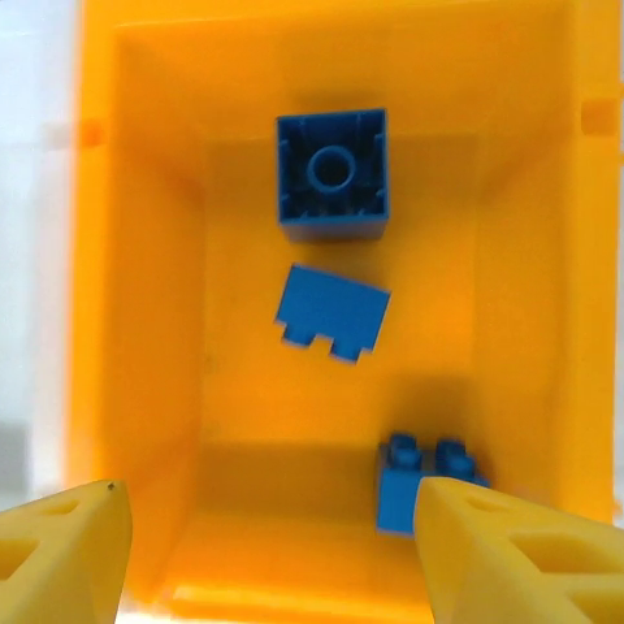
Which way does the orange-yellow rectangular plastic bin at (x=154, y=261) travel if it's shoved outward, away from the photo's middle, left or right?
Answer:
left
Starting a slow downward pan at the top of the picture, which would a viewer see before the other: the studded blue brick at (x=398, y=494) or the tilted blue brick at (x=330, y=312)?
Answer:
the tilted blue brick
